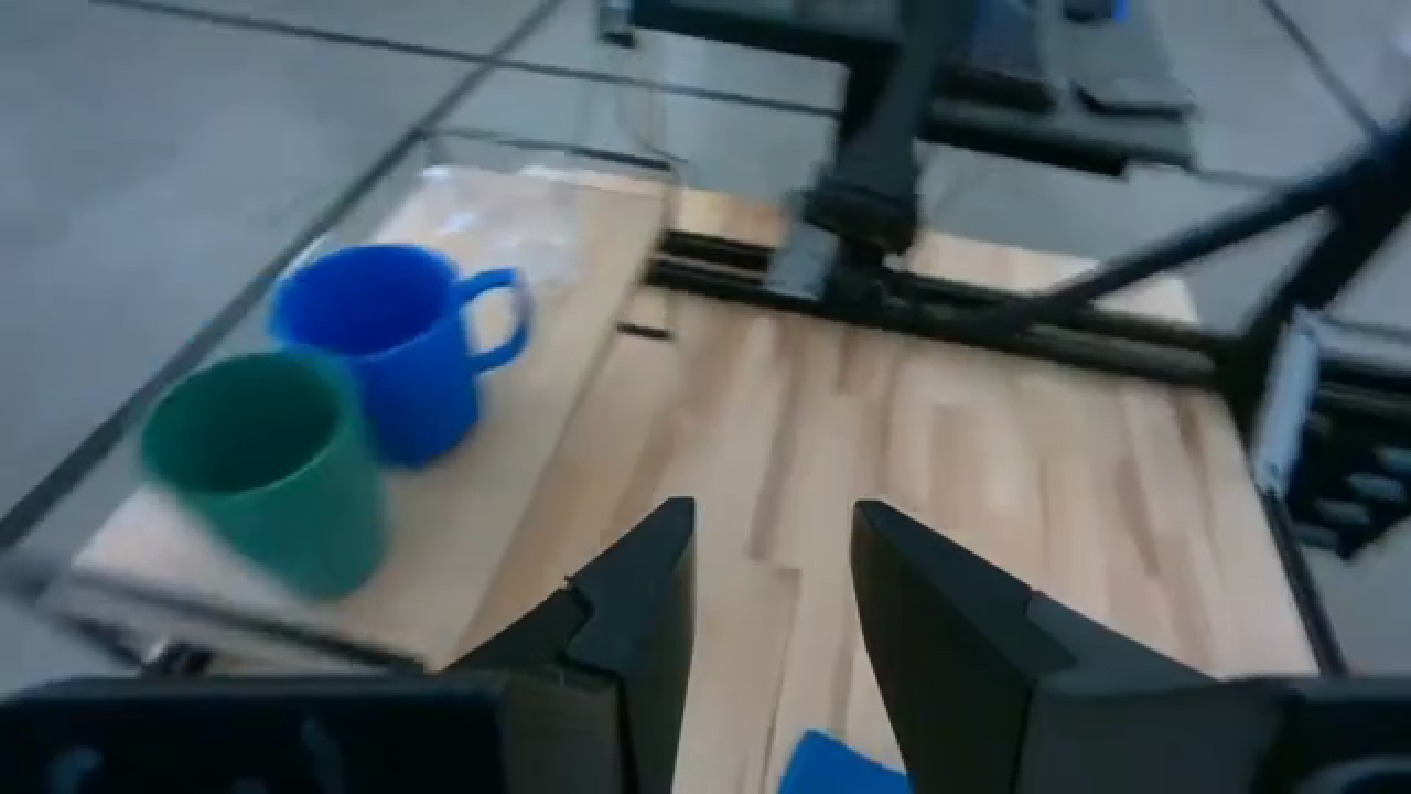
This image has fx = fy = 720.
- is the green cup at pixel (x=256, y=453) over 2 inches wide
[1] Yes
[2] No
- [1]
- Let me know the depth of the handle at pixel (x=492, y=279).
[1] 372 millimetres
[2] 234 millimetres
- [1]
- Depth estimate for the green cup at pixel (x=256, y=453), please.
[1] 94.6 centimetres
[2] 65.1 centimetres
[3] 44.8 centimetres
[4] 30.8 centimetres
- [4]
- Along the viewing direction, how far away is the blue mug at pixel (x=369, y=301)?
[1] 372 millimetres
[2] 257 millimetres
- [1]
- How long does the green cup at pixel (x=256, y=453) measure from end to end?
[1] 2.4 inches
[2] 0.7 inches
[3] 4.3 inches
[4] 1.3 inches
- [3]
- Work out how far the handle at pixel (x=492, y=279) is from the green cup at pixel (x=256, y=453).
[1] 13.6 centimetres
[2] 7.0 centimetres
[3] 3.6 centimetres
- [1]
